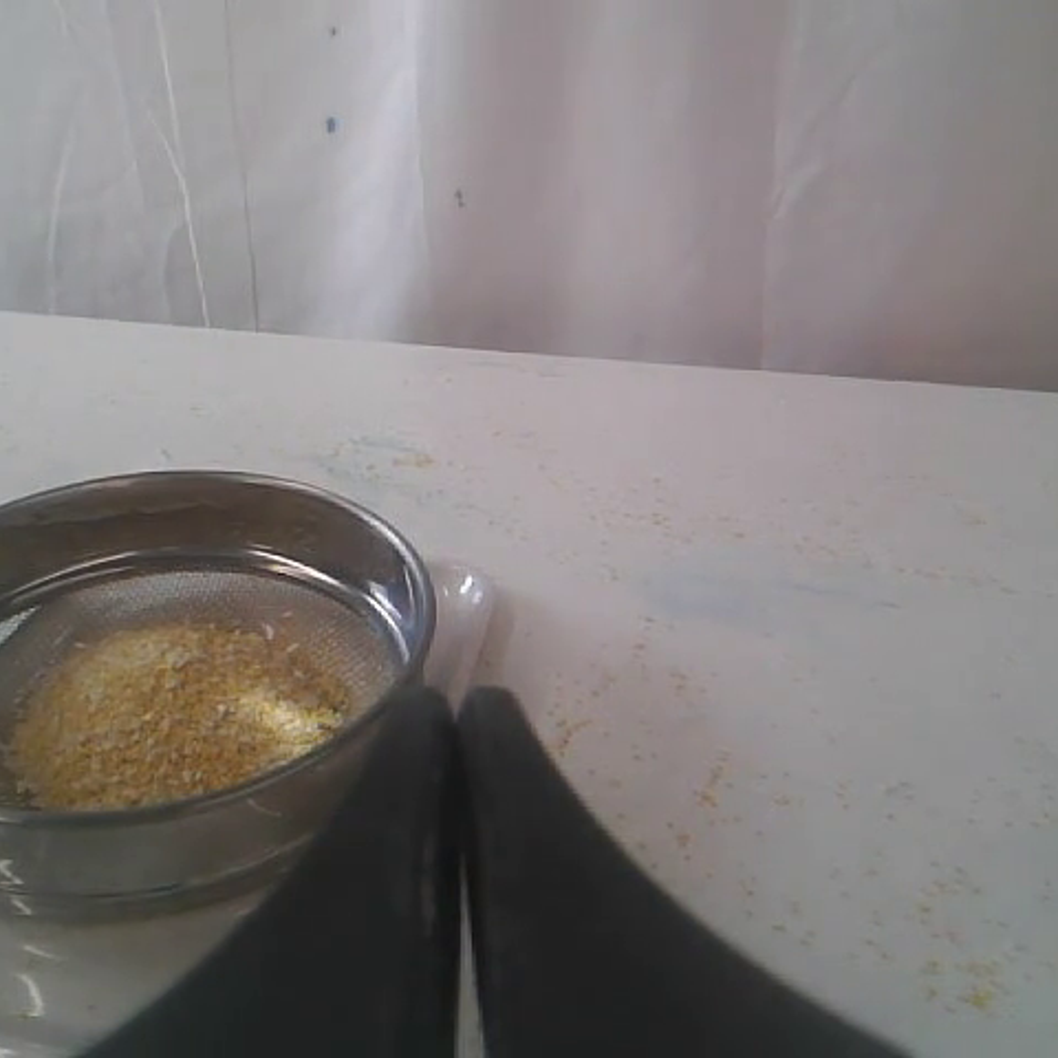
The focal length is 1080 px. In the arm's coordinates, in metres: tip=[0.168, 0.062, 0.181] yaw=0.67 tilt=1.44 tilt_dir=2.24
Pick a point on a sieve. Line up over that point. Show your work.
Sieve: pixel (131, 640)
Going straight down, the gripper lands: below the picture
Error right in the picture: about -0.120 m
Error up in the picture: about 0.267 m
Picture right, in the arm's axes = (cos(yaw), sin(yaw)) = (cos(0.67), sin(0.67)) = (0.784, 0.621)
Picture up, in the arm's axes = (-sin(yaw), cos(yaw)) = (-0.621, 0.784)
Move = error right * picture right + error up * picture up = -0.120 * (0.784, 0.621) + 0.267 * (-0.621, 0.784) = (-0.260, 0.135) m
Goal = tip + move = (0.168, 0.062) + (-0.260, 0.135) = (-0.092, 0.197) m
Distance to move = sqrt((-0.260)^2 + 0.135^2) = 0.293 m
Lined up to begin with (within 0.02 m)? 0.293 >= 0.02, so no
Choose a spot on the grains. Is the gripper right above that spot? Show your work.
Grains: pixel (175, 710)
Going straight down, the gripper lands: below the picture
Error right in the picture: about -0.090 m
Error up in the picture: about 0.213 m
Picture right, in the arm's axes = (cos(yaw), sin(yaw)) = (cos(0.67), sin(0.67)) = (0.784, 0.621)
Picture up, in the arm's axes = (-sin(yaw), cos(yaw)) = (-0.621, 0.784)
Move = error right * picture right + error up * picture up = -0.090 * (0.784, 0.621) + 0.213 * (-0.621, 0.784) = (-0.203, 0.111) m
Goal = tip + move = (0.168, 0.062) + (-0.203, 0.111) = (-0.035, 0.173) m
Distance to move = sqrt((-0.203)^2 + 0.111^2) = 0.231 m
Lined up (within 0.02 m)? 0.231 >= 0.02, so no
